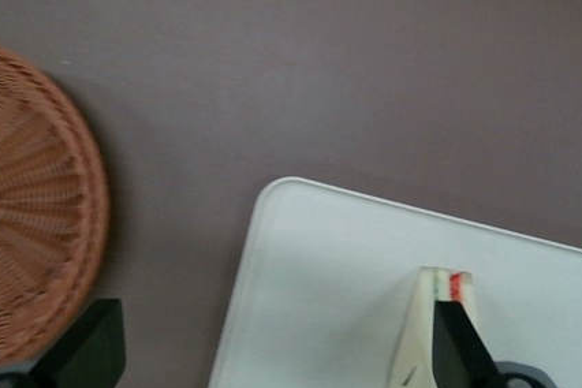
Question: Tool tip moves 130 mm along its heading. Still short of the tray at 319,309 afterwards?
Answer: Yes.

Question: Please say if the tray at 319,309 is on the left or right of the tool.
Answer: The tray at 319,309? right.

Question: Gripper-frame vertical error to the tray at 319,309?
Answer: Go 162 mm down.

